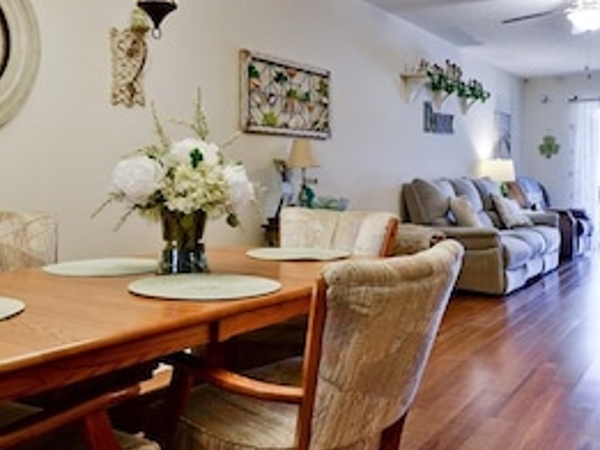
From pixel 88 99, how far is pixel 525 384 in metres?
2.52

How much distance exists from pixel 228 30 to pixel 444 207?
9.03ft

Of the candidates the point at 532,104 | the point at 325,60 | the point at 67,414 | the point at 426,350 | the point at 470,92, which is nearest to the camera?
the point at 67,414

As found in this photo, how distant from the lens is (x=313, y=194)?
14.9 ft

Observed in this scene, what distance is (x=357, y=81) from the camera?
5274 millimetres

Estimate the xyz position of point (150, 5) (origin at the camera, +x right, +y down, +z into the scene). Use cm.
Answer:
(-46, -69, 211)

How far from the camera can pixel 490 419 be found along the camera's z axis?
2852 millimetres

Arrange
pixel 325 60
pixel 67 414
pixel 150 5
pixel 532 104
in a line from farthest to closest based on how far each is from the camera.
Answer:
pixel 532 104 → pixel 325 60 → pixel 150 5 → pixel 67 414

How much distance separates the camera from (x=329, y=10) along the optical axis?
488cm

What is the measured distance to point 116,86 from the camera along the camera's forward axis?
3.32 metres

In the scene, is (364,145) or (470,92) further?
(470,92)

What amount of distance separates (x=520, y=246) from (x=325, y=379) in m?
4.54

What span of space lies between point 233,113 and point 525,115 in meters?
6.68

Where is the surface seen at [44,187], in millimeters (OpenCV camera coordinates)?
(-1092, -180, 3079)

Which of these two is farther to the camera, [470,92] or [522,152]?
[522,152]

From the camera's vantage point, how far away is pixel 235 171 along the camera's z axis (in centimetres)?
203

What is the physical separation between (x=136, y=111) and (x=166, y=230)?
150 cm

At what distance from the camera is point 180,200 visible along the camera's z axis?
1.98 metres

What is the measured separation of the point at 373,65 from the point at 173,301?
4.16 m

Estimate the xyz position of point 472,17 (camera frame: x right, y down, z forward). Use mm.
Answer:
(1531, -1845, 5572)

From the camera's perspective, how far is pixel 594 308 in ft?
16.1

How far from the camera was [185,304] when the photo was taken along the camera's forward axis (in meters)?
1.69

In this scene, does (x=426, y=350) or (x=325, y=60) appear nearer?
(x=426, y=350)
